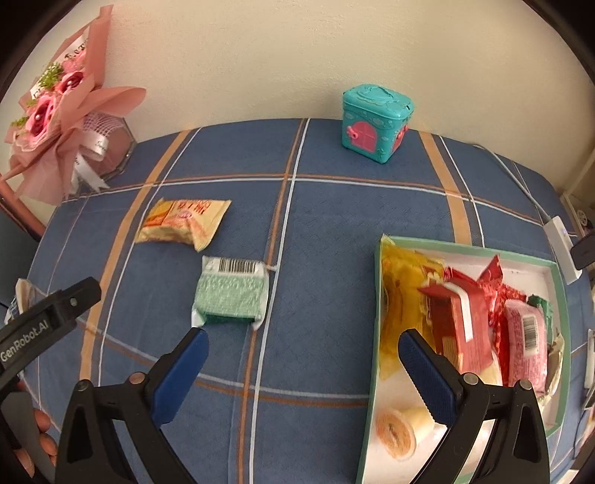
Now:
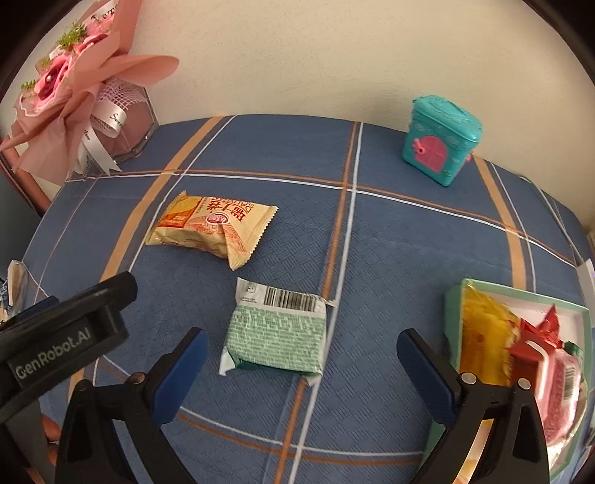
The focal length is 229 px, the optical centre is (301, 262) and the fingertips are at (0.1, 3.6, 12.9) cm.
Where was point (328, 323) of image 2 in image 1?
[272, 283]
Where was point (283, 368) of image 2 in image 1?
[233, 316]
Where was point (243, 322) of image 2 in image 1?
[204, 286]
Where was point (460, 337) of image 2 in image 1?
[380, 285]
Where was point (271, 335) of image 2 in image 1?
[224, 292]
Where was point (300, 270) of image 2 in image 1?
[249, 245]
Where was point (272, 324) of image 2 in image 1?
[225, 285]
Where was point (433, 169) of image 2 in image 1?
[368, 150]
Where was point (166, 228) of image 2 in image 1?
[149, 228]
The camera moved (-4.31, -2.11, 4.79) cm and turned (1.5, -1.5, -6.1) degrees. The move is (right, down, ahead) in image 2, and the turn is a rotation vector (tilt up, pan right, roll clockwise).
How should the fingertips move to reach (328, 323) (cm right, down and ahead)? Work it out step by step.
In image 1: (272, 283)
Lens distortion: small
Without the rotation = (272, 283) rotated by (-1.5, 1.5, 6.1) degrees = (276, 286)
Shift in x = 276 - 328 = -52 px
Pixels from centre = 276 - 301 = -25 px
Depth = (focal length · move right - pixels from centre · move ahead) / shift = (229 · (-4.31) - (-25) · 4.79) / (-52) = (-986.99 - (-119.75)) / (-52) = -867.24 / (-52) = 16.7 cm
Right of the camera ≈ 2.0 cm
Down from the camera ≈ 4.6 cm
Offset = (right, down, depth) - fingertips = (2.0, 4.6, 16.7) - (0.1, 3.6, 12.9) = (1.9, 1.0, 3.8) cm
Between the fingers? no
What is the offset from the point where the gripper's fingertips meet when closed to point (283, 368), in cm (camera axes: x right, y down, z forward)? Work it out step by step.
In image 1: (233, 316)
Lens distortion: too large to triangulate
Estimated depth ≈ 12.3 cm
Right of the camera ≈ -1.1 cm
Down from the camera ≈ 6.2 cm
Offset = (right, down, depth) - fingertips = (-1.1, 6.2, 12.3) - (0.1, 3.6, 12.9) = (-1.2, 2.6, -0.6) cm
Between the fingers? no
